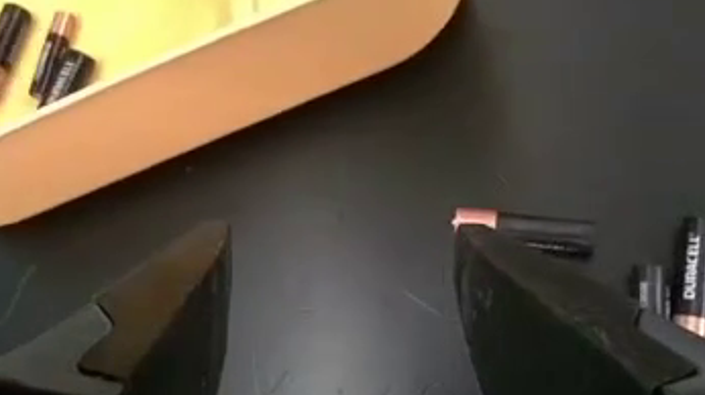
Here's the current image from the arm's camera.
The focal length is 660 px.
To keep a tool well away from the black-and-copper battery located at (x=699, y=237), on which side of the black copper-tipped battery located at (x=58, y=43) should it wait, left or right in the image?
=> left
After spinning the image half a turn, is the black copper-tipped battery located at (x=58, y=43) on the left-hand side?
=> no
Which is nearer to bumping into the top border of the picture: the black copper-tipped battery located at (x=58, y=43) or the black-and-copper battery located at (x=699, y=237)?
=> the black copper-tipped battery
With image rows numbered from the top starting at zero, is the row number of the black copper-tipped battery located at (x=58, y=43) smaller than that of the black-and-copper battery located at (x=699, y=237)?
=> yes
